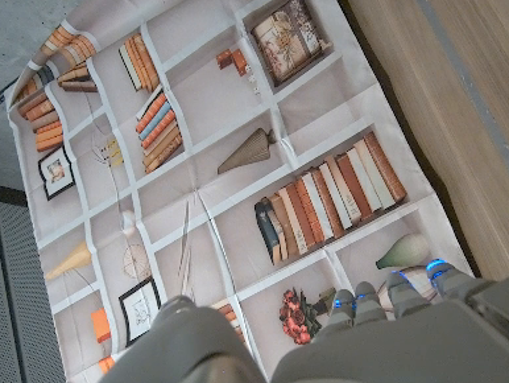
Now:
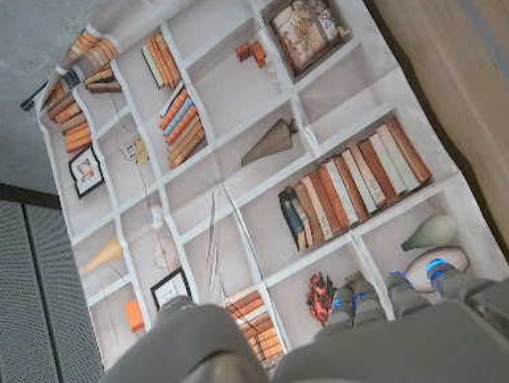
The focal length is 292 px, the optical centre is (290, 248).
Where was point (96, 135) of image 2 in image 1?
[69, 135]
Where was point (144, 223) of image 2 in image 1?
[115, 229]
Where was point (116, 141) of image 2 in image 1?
[90, 143]
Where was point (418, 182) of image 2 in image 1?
[393, 201]
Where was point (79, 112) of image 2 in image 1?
[52, 110]
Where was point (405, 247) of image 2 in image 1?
[379, 265]
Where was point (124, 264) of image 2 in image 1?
[92, 271]
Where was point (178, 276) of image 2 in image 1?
[148, 286]
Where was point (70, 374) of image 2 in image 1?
[36, 382]
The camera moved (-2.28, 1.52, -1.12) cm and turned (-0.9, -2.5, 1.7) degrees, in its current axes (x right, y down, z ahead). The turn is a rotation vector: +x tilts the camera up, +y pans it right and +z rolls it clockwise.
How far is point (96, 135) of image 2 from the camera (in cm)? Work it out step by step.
In image 1: (69, 135)
Lens distortion: small, but non-square pixels can throw off triangulation
Estimated depth ≈ 75.7 cm
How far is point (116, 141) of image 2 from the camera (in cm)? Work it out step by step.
In image 1: (90, 143)
Lens distortion: small, but non-square pixels can throw off triangulation
Estimated depth ≈ 73.8 cm
